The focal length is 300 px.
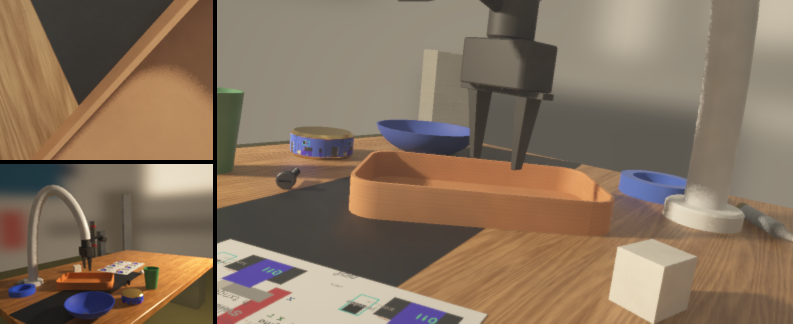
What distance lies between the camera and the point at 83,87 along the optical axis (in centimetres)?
20.4

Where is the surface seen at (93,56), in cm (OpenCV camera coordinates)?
(-0.8, -1.5, 19.9)

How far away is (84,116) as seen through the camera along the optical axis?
0.566ft

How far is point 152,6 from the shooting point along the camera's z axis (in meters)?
0.190

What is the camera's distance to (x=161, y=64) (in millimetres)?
196

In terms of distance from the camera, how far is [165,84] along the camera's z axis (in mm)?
200

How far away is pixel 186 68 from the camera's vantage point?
0.197 metres

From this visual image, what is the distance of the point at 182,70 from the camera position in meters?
0.197

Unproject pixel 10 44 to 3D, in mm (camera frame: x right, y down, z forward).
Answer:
(-62, -23, 198)

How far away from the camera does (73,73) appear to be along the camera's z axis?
7.95 inches

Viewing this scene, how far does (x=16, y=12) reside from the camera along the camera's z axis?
0.192 m
